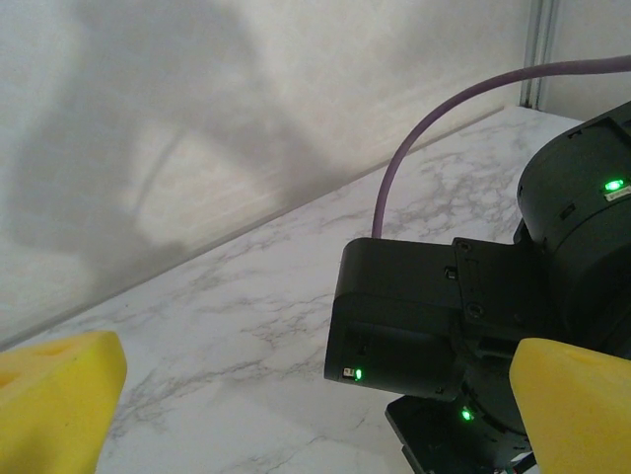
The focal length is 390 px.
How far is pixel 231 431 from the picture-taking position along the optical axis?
365 millimetres

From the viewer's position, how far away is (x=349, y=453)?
1.078ft

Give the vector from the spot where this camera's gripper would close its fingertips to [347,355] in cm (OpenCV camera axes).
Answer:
(1.4, 2.3, 7.6)

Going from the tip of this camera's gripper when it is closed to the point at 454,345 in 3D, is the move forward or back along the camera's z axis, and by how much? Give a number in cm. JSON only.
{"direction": "forward", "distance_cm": 6.2}

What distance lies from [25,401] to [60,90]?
488 mm

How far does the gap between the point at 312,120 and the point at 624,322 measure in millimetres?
552

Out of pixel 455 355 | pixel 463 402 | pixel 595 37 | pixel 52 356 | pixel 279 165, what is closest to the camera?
pixel 52 356

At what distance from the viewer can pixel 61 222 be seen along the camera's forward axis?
507 millimetres

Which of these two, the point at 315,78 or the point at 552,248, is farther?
the point at 315,78

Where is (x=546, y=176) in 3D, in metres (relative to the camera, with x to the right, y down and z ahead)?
(0.089, -0.023, 0.147)

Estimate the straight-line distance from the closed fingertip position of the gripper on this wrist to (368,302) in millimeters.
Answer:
66

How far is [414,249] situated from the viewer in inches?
6.89

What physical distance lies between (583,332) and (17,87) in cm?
54.6

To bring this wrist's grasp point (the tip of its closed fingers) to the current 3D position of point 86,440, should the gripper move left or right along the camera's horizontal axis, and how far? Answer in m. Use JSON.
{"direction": "left", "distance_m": 0.050}

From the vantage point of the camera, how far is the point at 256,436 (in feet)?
1.167

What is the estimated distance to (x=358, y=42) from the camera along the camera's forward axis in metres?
0.592

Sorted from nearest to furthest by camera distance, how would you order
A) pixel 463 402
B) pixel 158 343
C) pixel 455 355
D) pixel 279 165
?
pixel 455 355 < pixel 463 402 < pixel 158 343 < pixel 279 165

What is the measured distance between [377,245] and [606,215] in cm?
8.6

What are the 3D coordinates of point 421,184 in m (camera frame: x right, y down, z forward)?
(0.178, -0.085, 0.639)

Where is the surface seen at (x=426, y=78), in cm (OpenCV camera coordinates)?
(20.2, -28.1, 69.0)

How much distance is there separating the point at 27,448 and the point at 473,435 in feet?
0.683

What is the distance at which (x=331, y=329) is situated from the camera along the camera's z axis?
0.169 meters

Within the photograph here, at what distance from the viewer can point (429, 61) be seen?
676mm

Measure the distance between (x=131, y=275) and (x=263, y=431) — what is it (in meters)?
0.350

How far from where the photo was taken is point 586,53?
721 millimetres

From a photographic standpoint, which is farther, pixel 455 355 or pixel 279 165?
pixel 279 165

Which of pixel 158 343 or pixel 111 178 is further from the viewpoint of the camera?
pixel 111 178
